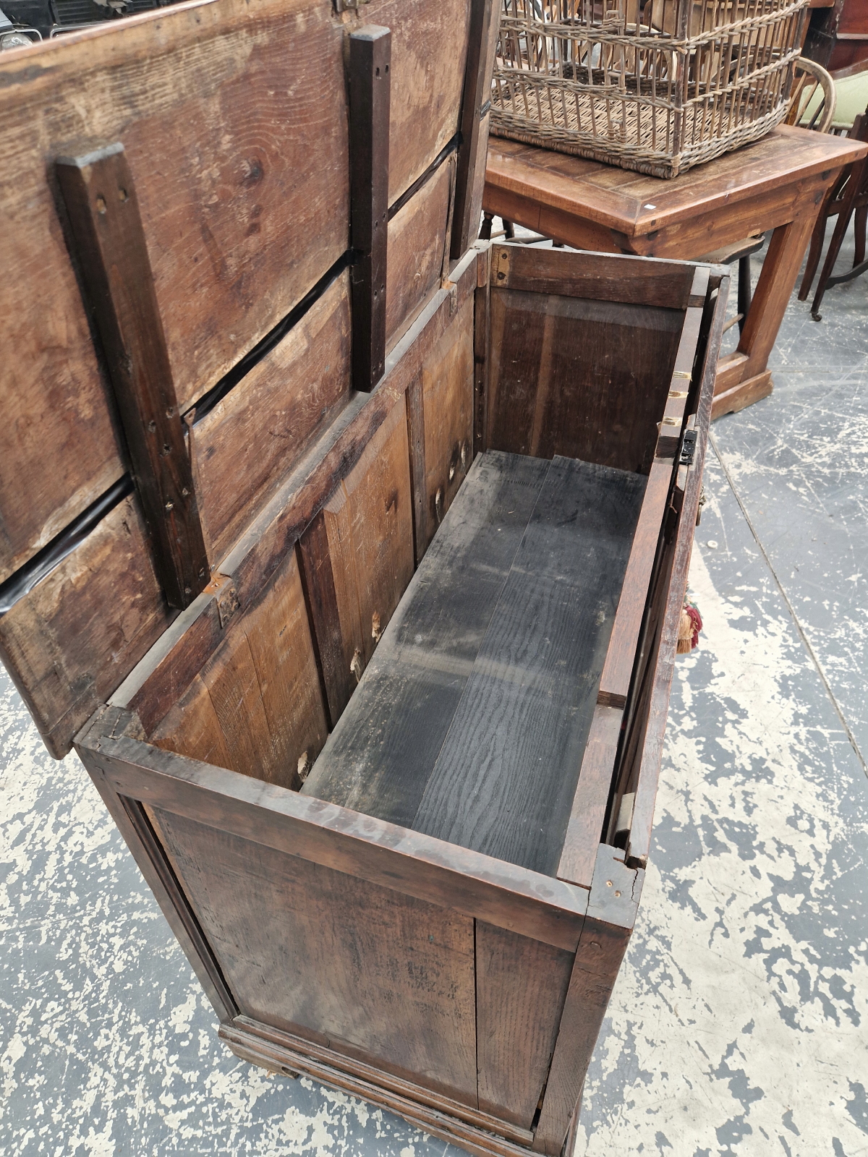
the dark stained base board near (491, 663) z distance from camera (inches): 70.7
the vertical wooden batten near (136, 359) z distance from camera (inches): 42.6
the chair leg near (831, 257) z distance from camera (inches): 117.6
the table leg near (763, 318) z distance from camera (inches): 100.7
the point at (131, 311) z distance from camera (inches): 41.7
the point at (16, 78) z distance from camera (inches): 37.1
